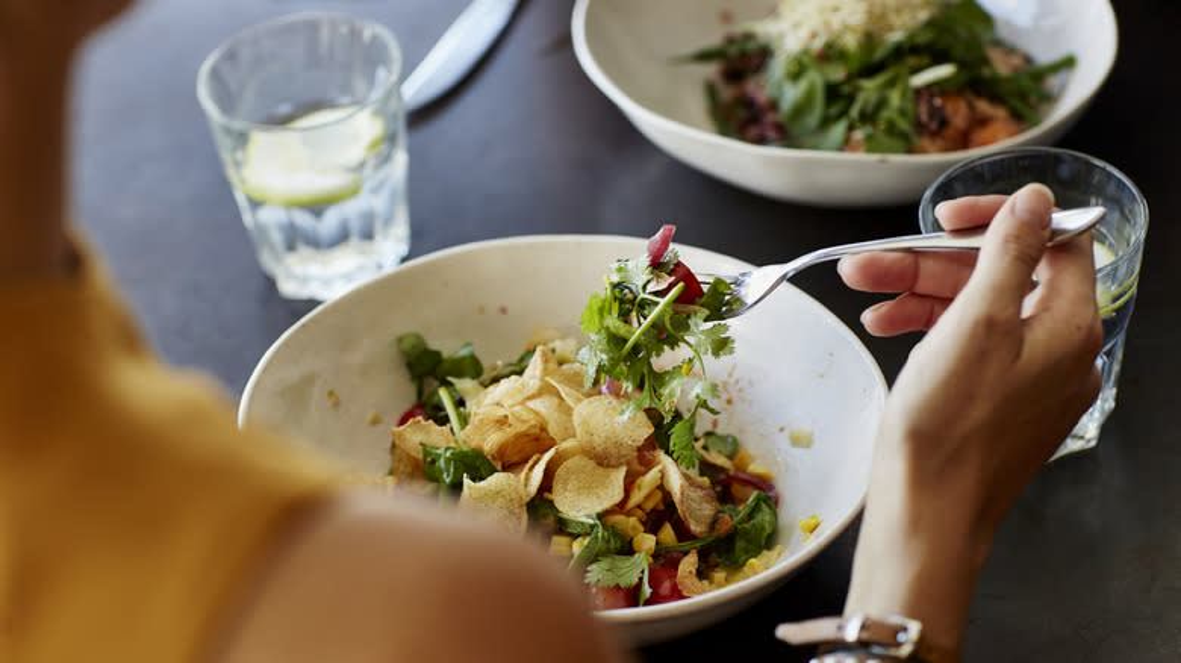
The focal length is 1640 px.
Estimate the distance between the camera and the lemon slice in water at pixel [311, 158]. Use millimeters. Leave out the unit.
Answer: 705
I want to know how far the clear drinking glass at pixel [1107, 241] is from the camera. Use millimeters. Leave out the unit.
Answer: 620
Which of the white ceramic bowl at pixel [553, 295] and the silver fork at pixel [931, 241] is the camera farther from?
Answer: white ceramic bowl
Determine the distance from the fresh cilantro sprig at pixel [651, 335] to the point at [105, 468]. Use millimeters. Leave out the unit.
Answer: 274
